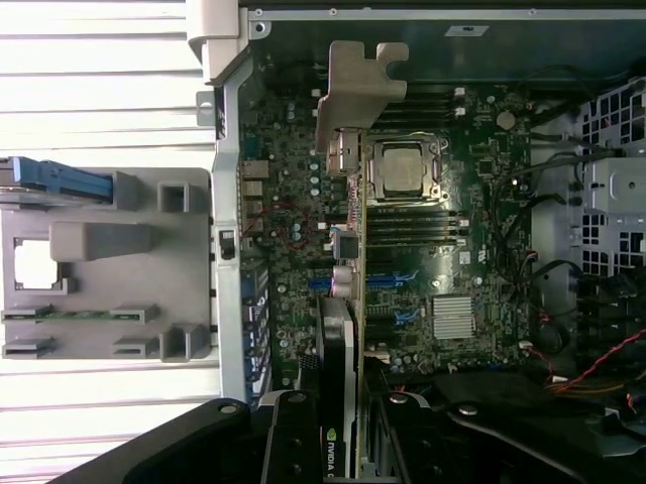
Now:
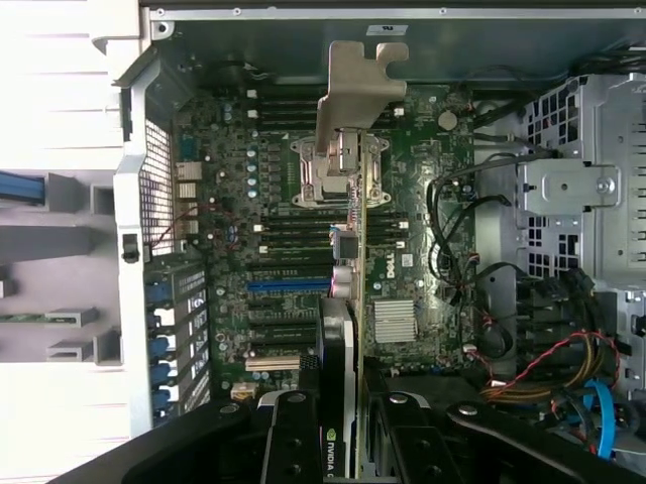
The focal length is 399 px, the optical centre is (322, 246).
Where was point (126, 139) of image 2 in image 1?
[218, 137]
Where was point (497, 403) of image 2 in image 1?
[562, 398]
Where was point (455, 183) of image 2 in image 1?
[514, 181]
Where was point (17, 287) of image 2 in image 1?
[79, 285]
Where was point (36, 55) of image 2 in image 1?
[99, 56]
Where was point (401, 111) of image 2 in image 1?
[462, 111]
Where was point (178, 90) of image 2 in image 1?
[255, 89]
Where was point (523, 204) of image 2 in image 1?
[590, 202]
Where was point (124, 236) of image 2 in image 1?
[221, 232]
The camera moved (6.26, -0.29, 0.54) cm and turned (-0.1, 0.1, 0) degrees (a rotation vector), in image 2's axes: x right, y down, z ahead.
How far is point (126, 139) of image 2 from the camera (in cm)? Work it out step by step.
Match in image 1: (218, 137)
Lens distortion: small
Without the rotation = (218, 137) rotated by (0.1, -0.1, 0) degrees = (217, 136)
Shift in x = 217 - 126 = 91 px
Pixels from centre = 217 - 322 = -105 px
Depth = (focal length * move right - pixels from centre * move ahead) / shift = (399 * 6.26 - (-105) * 0.54) / 91 = (2497.74 - (-56.7)) / 91 = 2554.44 / 91 = 28.1 cm
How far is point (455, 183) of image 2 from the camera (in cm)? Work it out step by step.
Match in image 1: (514, 181)
Lens distortion: small
Without the rotation = (514, 181) rotated by (0.1, -0.1, 0) degrees = (513, 180)
Shift in x = 513 - 455 = 58 px
Pixels from centre = 513 - 322 = 191 px
Depth = (focal length * move right - pixels from centre * move ahead) / shift = (399 * 6.26 - 191 * 0.54) / 58 = (2497.74 - 103.14) / 58 = 2394.6 / 58 = 41.3 cm
